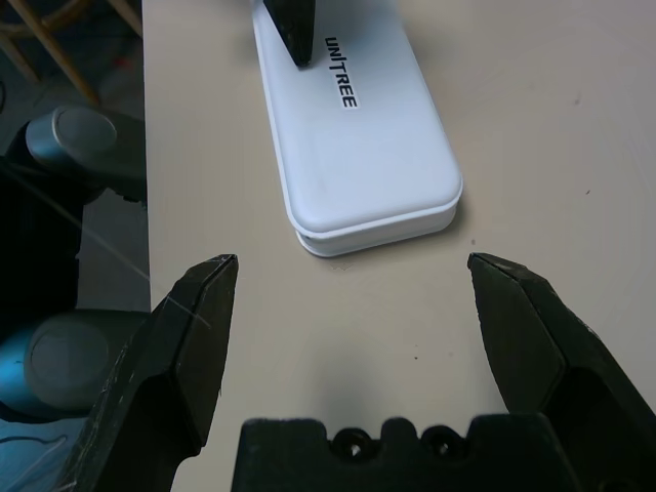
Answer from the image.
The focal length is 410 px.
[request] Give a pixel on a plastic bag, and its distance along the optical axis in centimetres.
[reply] I can't answer that: there isn't a plastic bag in the photo.
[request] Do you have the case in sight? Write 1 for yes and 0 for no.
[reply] 1
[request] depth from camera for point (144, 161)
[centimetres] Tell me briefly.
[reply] It's 44.6 centimeters away.
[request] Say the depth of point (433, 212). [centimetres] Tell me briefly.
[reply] Approximately 19.3 centimeters.
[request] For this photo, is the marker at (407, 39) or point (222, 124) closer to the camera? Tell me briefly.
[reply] I can't spot any marker.
